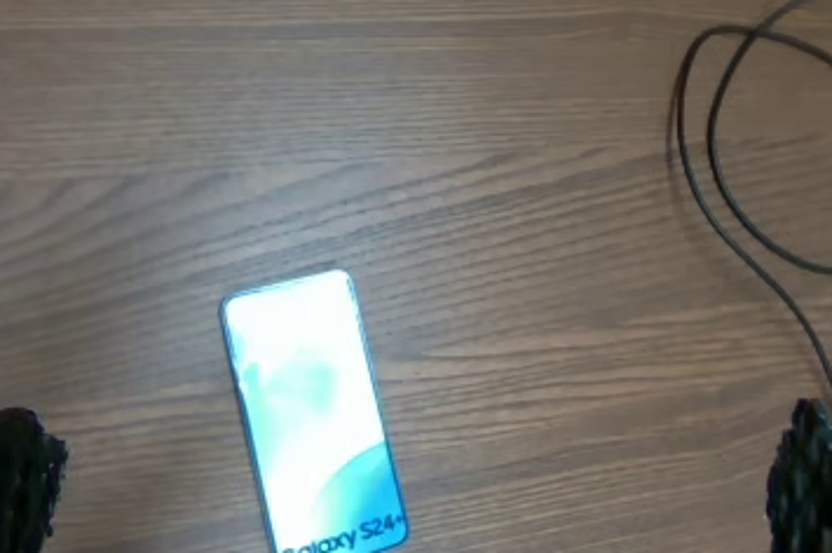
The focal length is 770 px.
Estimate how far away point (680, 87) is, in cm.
56.5
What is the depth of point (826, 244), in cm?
57.5
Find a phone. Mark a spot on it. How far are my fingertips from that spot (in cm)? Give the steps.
Where the fingertips would meet: at (416, 453), depth ≈ 9.5 cm
Phone: at (294, 331), depth ≈ 43.4 cm
Ahead = object depth - fingertip depth = 43.4 - 9.5 = 33.9 cm
Right of the fingertips ≈ -7.3 cm
Down from the fingertips ≈ 5.0 cm
Distance = sqrt(ahead^2 + right^2 + down^2) = sqrt(33.9^2 + (-7.3)^2 + 5.0^2) = 35.0 cm
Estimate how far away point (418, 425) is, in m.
0.452
